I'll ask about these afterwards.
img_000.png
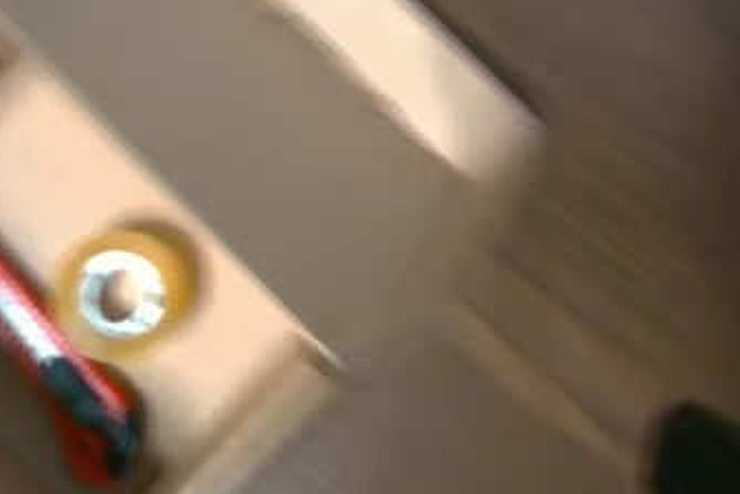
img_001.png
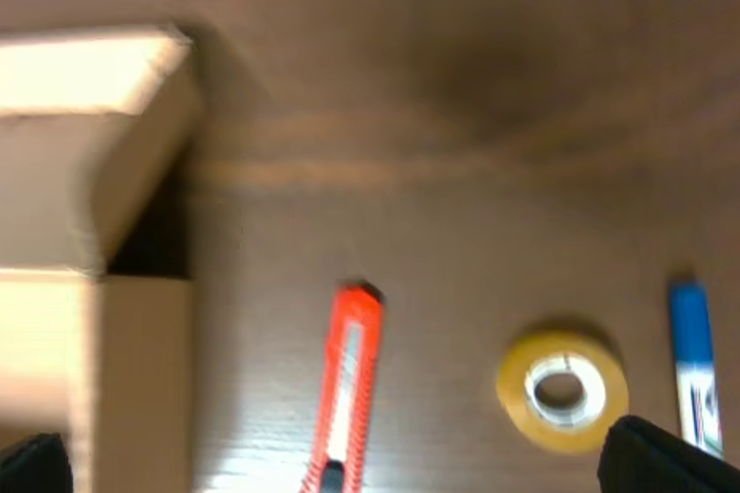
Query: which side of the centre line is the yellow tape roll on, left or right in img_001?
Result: right
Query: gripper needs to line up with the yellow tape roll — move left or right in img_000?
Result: left
